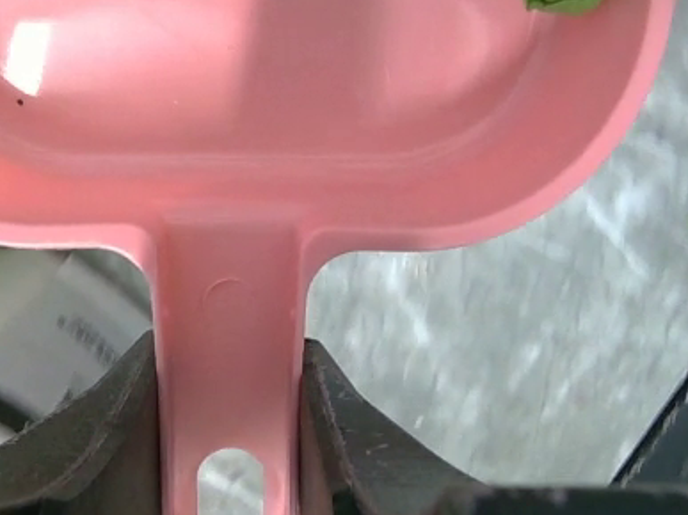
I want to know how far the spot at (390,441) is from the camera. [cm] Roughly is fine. 9
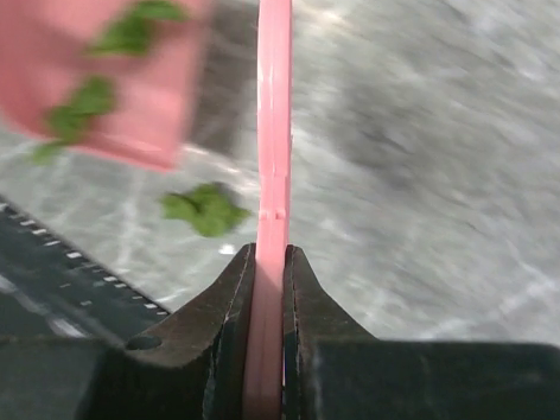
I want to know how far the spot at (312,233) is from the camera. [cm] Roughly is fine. 34
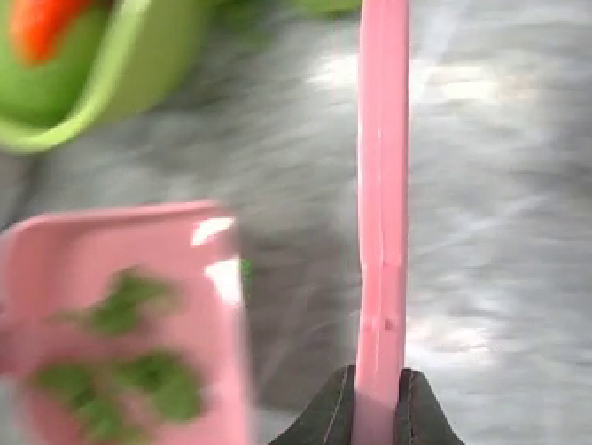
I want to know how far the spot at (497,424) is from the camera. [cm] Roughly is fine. 35
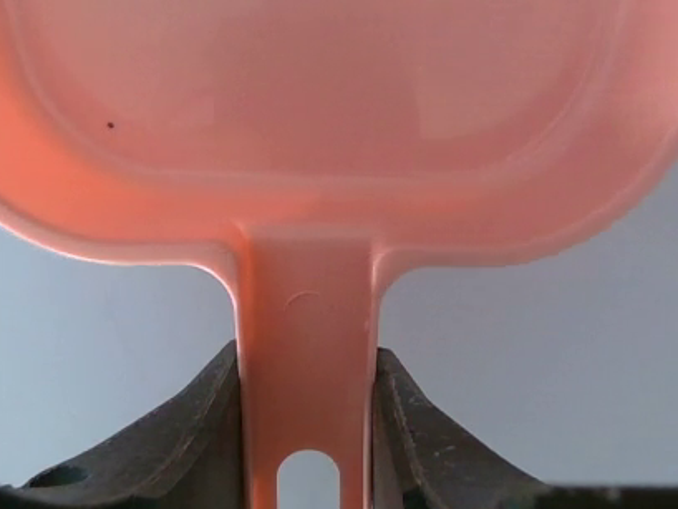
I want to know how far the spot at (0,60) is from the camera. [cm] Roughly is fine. 13
